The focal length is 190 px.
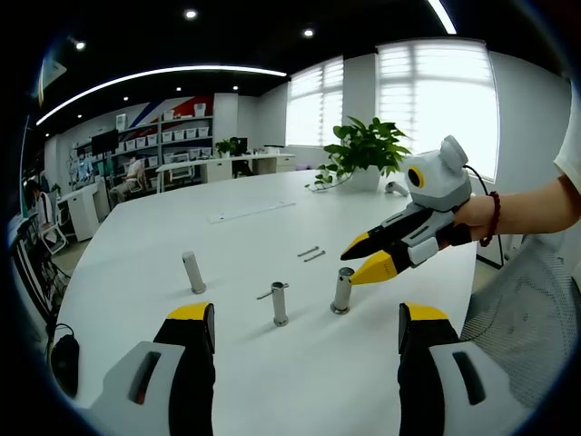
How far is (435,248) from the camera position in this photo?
0.159 m

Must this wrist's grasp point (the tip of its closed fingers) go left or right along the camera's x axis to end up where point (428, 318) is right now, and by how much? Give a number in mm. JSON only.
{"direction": "right", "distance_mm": 62}

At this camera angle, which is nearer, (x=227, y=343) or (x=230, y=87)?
(x=227, y=343)

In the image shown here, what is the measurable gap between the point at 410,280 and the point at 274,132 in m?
4.888

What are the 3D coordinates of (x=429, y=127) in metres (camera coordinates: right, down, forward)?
(1.555, -1.156, 1.783)

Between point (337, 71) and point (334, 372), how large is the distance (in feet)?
12.544

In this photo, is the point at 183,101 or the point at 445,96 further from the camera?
the point at 183,101

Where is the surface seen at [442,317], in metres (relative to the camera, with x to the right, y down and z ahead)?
(0.074, 0.051, 0.072)

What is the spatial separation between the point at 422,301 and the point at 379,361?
13.2cm

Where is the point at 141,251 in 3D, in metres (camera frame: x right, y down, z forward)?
(-0.379, 0.069, 0.324)

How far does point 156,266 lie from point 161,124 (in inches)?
203.56

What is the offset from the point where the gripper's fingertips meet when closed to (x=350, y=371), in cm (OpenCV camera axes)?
(4.5, 9.8, 3.4)

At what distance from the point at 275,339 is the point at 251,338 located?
0.095 ft

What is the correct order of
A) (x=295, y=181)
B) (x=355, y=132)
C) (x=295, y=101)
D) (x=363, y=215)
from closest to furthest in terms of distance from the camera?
(x=363, y=215)
(x=355, y=132)
(x=295, y=181)
(x=295, y=101)

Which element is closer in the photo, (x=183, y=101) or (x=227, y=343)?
(x=227, y=343)

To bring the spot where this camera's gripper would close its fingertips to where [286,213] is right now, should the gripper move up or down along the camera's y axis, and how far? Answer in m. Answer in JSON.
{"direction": "up", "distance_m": 0.081}

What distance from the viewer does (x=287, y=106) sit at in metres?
3.906

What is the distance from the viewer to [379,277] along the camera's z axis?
184 mm

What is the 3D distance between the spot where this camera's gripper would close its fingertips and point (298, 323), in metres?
0.121

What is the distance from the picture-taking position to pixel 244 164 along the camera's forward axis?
12.226 ft

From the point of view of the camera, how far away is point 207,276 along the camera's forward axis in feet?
0.935

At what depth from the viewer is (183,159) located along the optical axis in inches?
141.36

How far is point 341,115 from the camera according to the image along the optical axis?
278.4cm

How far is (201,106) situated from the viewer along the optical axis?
3.861 metres

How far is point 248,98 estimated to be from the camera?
4656mm

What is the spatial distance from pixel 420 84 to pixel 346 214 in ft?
8.101

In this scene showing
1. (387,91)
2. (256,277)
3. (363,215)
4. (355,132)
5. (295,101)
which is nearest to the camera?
(256,277)
